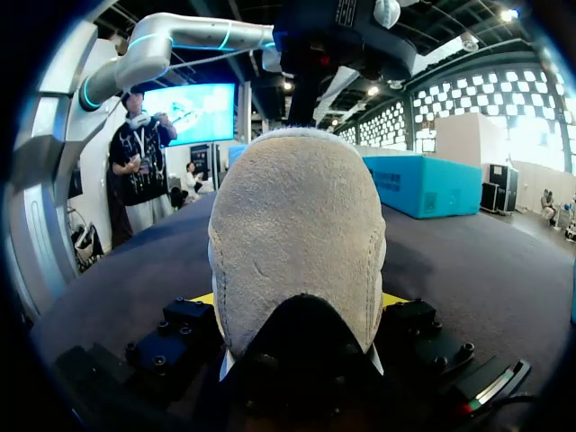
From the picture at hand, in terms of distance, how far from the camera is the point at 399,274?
18.3 cm

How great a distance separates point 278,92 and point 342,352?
304.04 inches

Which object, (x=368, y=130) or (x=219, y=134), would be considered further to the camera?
(x=368, y=130)

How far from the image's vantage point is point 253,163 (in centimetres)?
6.5

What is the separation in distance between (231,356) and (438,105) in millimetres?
6933

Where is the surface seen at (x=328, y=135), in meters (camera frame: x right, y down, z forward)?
(0.011, -0.034, 0.070)

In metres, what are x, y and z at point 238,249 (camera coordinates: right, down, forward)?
(-0.022, 0.010, 0.063)

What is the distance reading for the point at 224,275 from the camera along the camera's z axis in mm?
63

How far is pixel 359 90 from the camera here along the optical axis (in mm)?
5476

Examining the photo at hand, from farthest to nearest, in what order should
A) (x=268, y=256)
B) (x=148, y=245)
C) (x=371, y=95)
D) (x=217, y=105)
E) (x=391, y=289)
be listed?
(x=371, y=95), (x=217, y=105), (x=148, y=245), (x=391, y=289), (x=268, y=256)

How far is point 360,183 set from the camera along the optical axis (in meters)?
0.07

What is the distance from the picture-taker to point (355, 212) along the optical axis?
0.214ft

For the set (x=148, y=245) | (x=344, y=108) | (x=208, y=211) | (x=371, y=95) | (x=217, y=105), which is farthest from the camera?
(x=344, y=108)

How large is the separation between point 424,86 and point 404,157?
6.91 meters

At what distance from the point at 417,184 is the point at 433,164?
6.4 cm

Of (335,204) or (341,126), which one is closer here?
(335,204)

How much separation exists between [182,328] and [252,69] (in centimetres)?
729.2

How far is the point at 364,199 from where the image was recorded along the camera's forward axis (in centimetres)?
6.7

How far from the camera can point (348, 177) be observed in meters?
0.07

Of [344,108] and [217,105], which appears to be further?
[344,108]

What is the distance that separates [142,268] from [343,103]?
8172 mm

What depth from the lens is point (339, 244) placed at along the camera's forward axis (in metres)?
0.06

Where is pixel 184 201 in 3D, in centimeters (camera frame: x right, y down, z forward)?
(-249.5, -43.2, 349.7)
